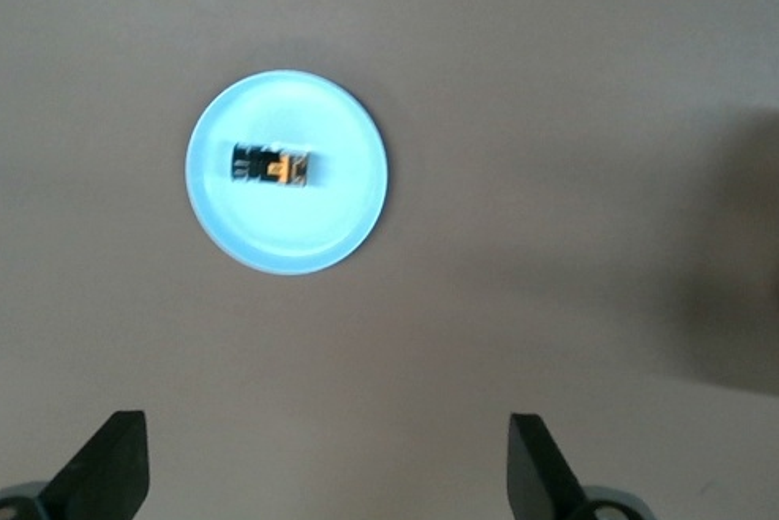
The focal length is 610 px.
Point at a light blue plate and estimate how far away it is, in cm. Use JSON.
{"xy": [278, 228], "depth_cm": 57.9}
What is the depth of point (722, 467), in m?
0.59
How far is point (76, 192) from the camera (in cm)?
59.8
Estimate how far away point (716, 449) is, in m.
0.58
